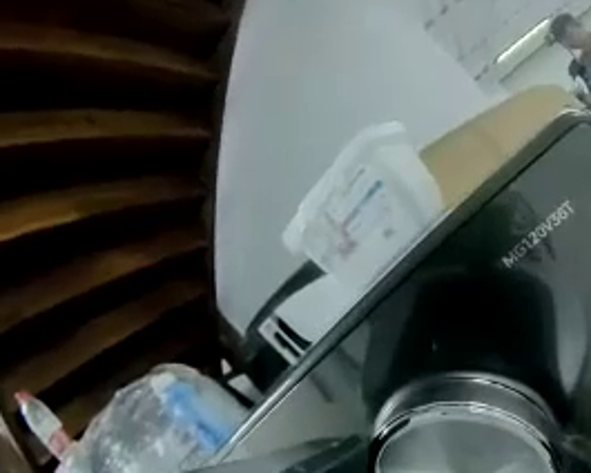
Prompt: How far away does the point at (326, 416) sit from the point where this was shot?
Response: Roughly 11.7 cm from the viewpoint.

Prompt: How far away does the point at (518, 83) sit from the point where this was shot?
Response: Roughly 474.2 cm from the viewpoint.

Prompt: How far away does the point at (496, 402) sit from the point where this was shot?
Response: Roughly 7.0 cm from the viewpoint.

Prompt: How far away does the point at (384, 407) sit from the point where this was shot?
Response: Roughly 10.8 cm from the viewpoint.

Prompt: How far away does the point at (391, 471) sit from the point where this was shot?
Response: Roughly 8.3 cm from the viewpoint.

